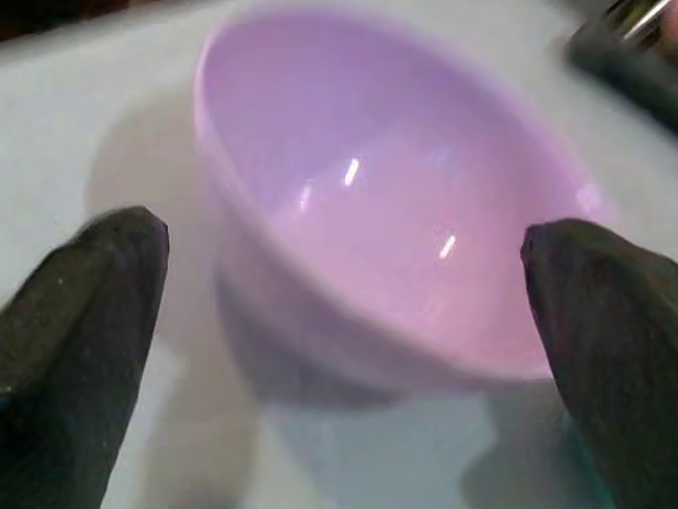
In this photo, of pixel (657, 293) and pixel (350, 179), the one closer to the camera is pixel (657, 293).
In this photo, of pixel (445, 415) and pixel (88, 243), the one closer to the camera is pixel (88, 243).
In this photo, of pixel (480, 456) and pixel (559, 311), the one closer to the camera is pixel (559, 311).
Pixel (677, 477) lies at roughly 3 in from the camera.
